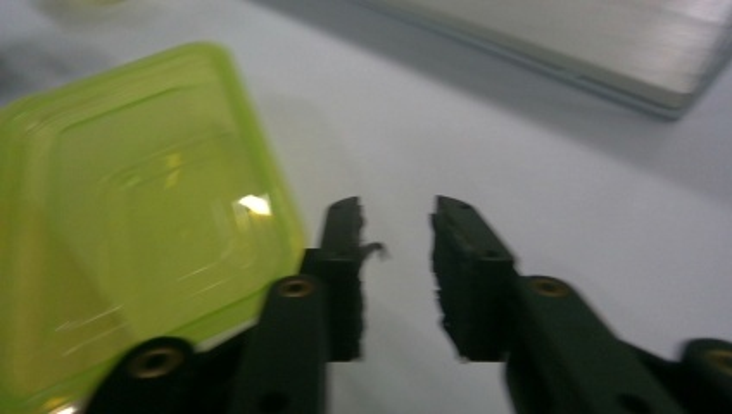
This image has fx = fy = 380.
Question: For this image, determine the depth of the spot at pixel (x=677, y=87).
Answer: roughly 18.5 centimetres

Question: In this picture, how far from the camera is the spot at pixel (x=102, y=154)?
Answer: roughly 22.0 centimetres

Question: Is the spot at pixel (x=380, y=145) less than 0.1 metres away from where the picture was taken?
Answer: no

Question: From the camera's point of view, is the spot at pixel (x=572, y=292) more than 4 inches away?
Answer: no

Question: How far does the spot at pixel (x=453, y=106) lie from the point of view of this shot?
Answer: roughly 21.4 centimetres

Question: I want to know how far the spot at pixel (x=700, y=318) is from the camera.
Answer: roughly 14.1 centimetres

